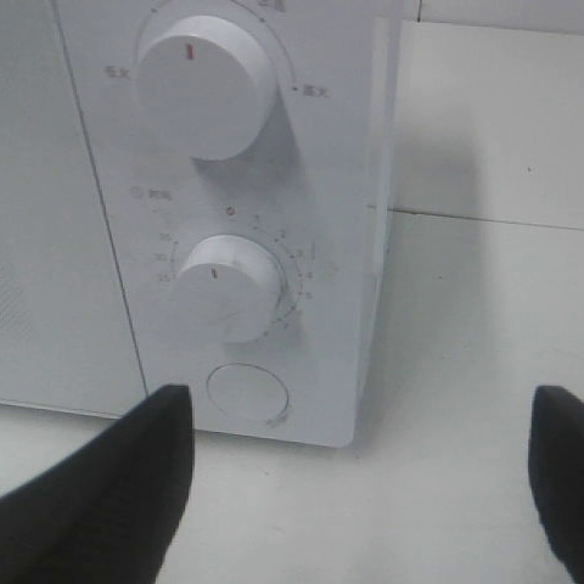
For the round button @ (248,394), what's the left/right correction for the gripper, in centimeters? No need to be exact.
5cm left to line up with the round button @ (248,394).
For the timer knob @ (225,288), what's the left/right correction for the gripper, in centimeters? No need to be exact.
5cm left to line up with the timer knob @ (225,288).
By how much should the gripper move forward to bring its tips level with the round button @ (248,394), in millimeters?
The round button @ (248,394) is 124mm ahead.
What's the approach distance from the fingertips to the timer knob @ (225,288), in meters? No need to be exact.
Around 0.09m to go.
